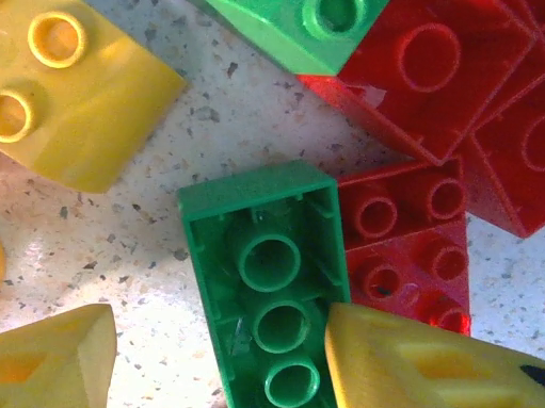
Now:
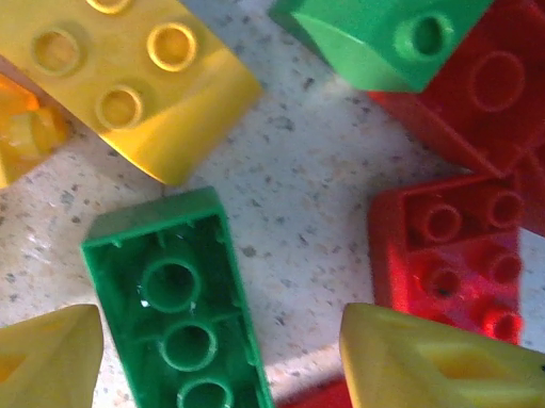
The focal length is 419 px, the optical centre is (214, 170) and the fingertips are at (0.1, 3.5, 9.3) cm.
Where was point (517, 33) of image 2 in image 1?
[448, 1]
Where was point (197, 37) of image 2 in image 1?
[85, 26]
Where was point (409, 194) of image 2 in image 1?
[341, 186]
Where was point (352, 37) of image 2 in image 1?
[255, 15]
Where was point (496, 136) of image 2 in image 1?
[431, 120]
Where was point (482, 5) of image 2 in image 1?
out of view
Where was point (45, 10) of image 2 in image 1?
out of view
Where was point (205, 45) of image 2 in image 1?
[99, 34]
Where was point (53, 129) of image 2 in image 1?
out of view
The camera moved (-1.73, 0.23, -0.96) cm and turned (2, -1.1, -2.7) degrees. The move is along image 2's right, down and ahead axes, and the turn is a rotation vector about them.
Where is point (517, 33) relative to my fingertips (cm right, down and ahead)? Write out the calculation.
Match in image 1: (448, 1)
Lens distortion: small
With the camera's turn undone = (448, 1) rotated by (-2, 1.1, 2.7) degrees = (463, 27)
Disparity in x = 463 - 517 = -54 px
Pixels from centre = 463 - 214 = 249 px
Depth = (focal length * move right - pixels from centre * move ahead) / disparity = (419 * (-1.73) - 249 * (-0.96)) / (-54) = (-724.87 - (-239.04)) / (-54) = -485.83 / (-54) = 9.0 cm
Right of the camera = (x - centre x) * depth / focal length = (517 - 214) * 9.0 / 419 = 6.5 cm
Down from the camera = (y - centre y) * depth / focal length = (33 - 170) * 9.0 / 419 = -2.9 cm
From the fingertips = (right, down, depth) - fingertips = (6.5, -2.9, 9.0) - (0.1, 3.5, 9.3) = (6.4, -6.4, -0.3) cm
If I closed now, would that point be between the fingertips? no
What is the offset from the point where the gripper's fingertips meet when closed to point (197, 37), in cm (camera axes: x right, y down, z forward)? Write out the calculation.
Match in image 1: (85, 26)
Lens distortion: small
With the camera's turn undone = (85, 26) rotated by (-2, 1.1, 2.7) degrees = (102, 37)
Disparity in x = 102 - 197 = -95 px
Pixels from centre = 102 - 214 = -112 px
Depth = (focal length * move right - pixels from centre * move ahead) / disparity = (419 * (-1.73) - (-112) * (-0.96)) / (-95) = (-724.87 - 107.52) / (-95) = -832.39 / (-95) = 8.8 cm
Right of the camera = (x - centre x) * depth / focal length = (197 - 214) * 8.8 / 419 = -0.4 cm
Down from the camera = (y - centre y) * depth / focal length = (37 - 170) * 8.8 / 419 = -2.8 cm
From the fingertips = (right, down, depth) - fingertips = (-0.4, -2.8, 8.8) - (0.1, 3.5, 9.3) = (-0.5, -6.3, -0.5) cm
If I closed now, would that point be between the fingertips? no
